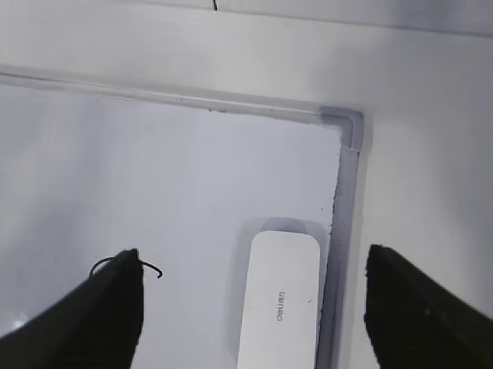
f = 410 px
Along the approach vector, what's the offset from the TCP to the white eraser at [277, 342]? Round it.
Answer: 16 centimetres.
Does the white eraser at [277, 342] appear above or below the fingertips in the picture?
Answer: Below.
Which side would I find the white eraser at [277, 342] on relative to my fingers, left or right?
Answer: Right.
